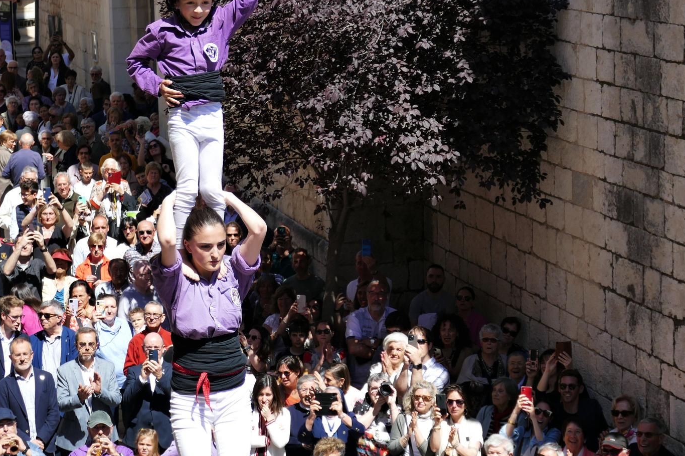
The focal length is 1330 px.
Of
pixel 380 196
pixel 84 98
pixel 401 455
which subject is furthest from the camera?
pixel 84 98

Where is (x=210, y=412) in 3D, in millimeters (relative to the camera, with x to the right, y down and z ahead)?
(-620, 868, 6252)

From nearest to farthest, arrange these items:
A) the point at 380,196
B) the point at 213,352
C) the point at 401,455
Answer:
the point at 213,352
the point at 401,455
the point at 380,196

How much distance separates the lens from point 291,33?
421 inches

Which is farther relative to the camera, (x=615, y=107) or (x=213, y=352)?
(x=615, y=107)

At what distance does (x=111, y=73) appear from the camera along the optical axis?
2306cm

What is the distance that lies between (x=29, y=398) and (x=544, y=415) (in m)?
3.82

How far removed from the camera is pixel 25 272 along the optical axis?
12619 millimetres

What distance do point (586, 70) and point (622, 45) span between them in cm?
60

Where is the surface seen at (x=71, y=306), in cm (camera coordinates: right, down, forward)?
(-235, 69, 1152)

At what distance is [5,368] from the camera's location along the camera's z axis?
10551 mm

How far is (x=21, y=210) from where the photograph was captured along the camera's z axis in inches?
567

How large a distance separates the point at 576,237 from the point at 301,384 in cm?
266

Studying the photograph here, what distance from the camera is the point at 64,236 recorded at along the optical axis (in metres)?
13.5

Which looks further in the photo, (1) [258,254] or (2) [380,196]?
(2) [380,196]

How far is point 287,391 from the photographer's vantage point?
1030 cm

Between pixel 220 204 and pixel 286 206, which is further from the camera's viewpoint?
pixel 286 206

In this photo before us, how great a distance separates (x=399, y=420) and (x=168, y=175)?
658 cm

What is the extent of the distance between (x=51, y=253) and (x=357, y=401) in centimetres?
408

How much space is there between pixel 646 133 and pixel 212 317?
15.6 ft

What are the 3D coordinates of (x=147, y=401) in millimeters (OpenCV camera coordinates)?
(-1512, 1349, 10321)

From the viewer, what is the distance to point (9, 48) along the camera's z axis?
27.6m

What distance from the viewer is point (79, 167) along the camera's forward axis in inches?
619
